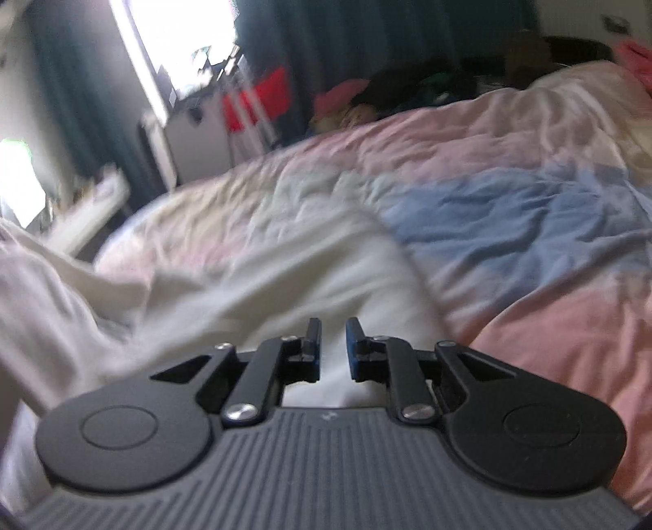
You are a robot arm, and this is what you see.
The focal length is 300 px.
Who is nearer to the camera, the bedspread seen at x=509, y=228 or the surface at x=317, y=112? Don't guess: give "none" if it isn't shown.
the bedspread seen at x=509, y=228
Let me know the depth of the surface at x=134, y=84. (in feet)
4.6 ft
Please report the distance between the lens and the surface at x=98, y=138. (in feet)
4.9 ft
